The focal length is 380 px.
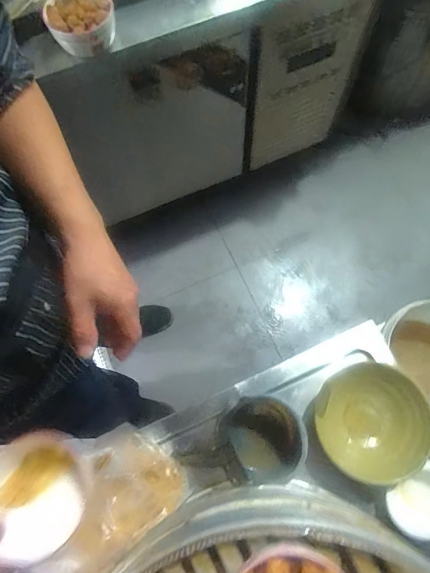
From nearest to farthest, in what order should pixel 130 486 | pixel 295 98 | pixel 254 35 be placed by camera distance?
pixel 130 486, pixel 254 35, pixel 295 98

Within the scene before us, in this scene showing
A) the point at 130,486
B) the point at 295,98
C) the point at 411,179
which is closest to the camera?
the point at 130,486

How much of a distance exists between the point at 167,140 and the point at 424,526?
3.521 feet

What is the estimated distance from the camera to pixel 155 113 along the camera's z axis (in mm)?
1004

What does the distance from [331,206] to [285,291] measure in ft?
1.315

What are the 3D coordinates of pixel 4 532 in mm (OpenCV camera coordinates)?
(-246, 288, 435)

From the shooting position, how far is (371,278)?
146.8cm

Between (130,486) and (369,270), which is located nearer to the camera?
(130,486)

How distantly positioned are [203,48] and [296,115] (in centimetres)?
45.1

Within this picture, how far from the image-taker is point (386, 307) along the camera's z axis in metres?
1.419

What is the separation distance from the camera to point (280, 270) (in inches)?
58.43

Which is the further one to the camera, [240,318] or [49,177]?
[240,318]

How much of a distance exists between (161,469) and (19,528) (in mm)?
281

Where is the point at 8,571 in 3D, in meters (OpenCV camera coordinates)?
(-0.353, 0.489, 0.637)

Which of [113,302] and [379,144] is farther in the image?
[379,144]

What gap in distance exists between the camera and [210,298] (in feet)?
4.742

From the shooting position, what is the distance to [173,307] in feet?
4.737

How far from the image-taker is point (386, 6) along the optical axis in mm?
1245

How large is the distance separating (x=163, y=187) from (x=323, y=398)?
843mm

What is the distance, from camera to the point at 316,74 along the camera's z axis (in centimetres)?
110.4

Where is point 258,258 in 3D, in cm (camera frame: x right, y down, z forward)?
(16.9, -10.5, 146.5)

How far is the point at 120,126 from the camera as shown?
1.027 metres

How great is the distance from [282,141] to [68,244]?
1071 millimetres
